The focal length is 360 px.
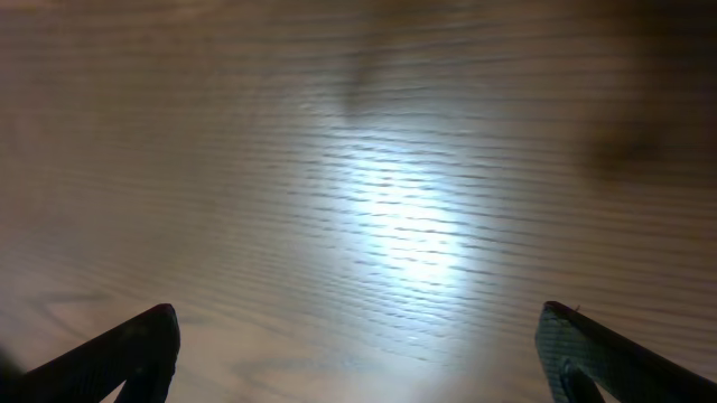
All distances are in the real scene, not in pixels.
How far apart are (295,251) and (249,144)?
0.055 m

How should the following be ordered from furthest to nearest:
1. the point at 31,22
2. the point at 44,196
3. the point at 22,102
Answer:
the point at 44,196, the point at 22,102, the point at 31,22

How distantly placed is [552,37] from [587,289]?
0.093 metres

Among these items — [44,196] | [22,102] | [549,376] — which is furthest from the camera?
[44,196]

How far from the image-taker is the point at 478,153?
0.125m

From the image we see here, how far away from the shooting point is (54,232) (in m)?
0.235

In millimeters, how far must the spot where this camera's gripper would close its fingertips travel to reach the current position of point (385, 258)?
67

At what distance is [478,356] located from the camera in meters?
0.172

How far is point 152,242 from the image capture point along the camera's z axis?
8.14 inches

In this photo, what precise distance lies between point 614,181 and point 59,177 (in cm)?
26.6

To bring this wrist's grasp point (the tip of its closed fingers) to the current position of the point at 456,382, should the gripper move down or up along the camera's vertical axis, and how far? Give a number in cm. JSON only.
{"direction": "down", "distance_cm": 5.9}

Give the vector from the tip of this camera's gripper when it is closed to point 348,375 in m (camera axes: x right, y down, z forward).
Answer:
(-0.003, 0.068, 0.117)

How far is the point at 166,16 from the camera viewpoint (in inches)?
5.32

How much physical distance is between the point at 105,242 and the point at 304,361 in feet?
0.467

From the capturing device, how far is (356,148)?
5.43 inches

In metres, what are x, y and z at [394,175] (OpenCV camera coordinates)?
(0.015, -0.009, 0.139)

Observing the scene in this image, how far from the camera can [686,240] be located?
4.62 inches

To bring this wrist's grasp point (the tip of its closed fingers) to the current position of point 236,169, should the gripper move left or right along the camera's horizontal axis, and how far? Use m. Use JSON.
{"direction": "left", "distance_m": 0.052}

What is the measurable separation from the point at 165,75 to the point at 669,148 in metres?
0.179

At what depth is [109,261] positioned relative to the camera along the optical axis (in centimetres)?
23.1

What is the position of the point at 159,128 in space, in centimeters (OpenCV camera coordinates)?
(-8.8, -3.2, 16.3)

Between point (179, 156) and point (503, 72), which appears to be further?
point (179, 156)

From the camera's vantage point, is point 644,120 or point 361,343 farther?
point 361,343

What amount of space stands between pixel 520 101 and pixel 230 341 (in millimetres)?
217

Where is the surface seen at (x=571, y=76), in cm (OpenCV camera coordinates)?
(6.3, -3.6, 10.5)

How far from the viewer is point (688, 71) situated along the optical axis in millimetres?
96

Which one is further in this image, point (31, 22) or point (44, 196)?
point (44, 196)
